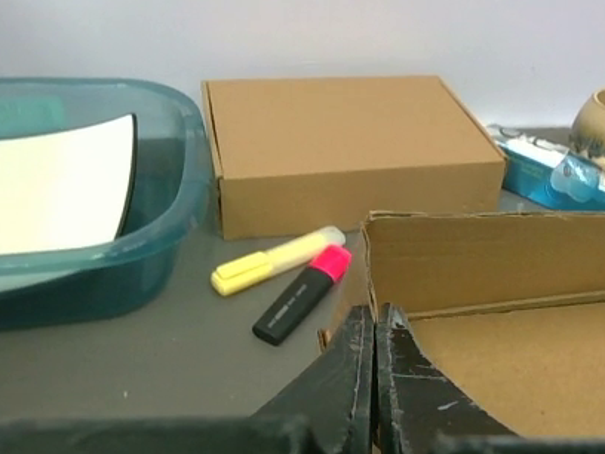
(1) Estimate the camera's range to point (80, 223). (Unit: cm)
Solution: I'd estimate 44.3 centimetres.
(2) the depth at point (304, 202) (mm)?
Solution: Looks like 498 millimetres.
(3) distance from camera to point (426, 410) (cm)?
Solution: Around 7.9 centimetres.
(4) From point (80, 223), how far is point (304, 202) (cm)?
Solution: Looks like 17.3 centimetres.
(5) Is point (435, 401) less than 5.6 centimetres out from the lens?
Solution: No
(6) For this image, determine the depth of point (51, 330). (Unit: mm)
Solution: 426 millimetres, roughly.
